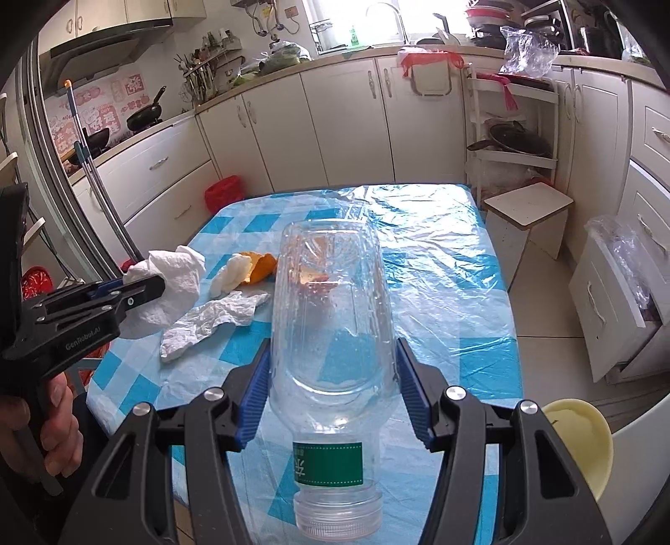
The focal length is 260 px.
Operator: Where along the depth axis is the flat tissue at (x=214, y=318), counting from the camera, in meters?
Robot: 0.259
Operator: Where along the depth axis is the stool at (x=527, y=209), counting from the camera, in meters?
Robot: 0.571
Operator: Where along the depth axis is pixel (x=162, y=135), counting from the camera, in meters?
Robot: 0.998
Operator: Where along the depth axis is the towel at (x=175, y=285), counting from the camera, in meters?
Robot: 0.179
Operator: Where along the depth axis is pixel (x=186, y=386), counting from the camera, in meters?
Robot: 0.211
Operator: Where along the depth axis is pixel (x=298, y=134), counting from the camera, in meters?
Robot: 1.169
